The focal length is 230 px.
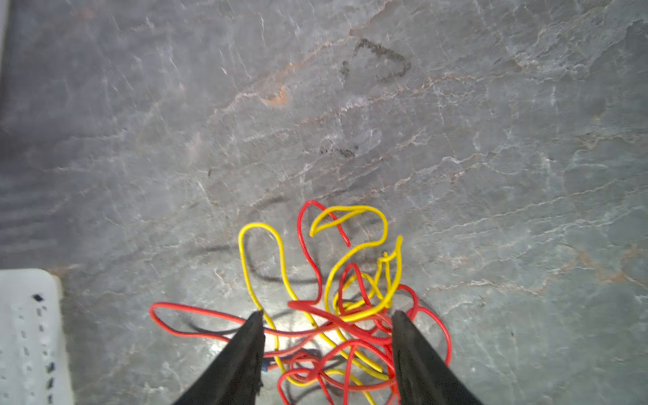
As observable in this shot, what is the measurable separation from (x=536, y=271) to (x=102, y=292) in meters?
0.34

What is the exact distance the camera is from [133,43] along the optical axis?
186mm

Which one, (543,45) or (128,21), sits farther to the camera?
(128,21)

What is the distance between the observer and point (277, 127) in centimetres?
17.3

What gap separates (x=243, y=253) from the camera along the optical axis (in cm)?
17.4

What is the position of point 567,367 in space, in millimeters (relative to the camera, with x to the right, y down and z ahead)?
(162, 109, 153)

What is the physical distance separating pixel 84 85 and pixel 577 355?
1.376 feet

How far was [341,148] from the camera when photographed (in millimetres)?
168

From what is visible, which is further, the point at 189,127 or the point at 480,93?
the point at 189,127

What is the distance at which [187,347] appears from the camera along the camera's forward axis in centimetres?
18.4

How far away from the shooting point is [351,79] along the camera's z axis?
16.6cm

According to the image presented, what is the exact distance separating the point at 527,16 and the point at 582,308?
0.613 feet

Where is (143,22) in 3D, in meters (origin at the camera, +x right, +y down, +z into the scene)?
(-0.150, -0.131, 0.185)

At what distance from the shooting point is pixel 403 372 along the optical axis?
0.230 ft

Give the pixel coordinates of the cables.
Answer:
(361, 314)

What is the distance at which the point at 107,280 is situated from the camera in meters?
0.19

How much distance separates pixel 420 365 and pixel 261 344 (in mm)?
63
